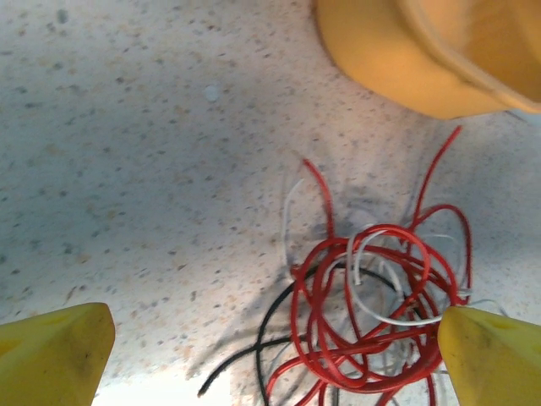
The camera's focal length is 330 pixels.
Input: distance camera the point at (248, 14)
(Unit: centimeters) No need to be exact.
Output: About 17 cm from the camera.
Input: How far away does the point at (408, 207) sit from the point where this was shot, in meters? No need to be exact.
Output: I'd say 0.23 m.
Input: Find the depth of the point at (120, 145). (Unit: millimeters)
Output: Somewhere near 135 mm.
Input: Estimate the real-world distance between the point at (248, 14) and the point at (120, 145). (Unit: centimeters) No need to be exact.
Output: 9 cm
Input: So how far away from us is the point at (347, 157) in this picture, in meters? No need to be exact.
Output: 0.20 m, roughly.
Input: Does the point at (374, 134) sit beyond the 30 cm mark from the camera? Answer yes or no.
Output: no
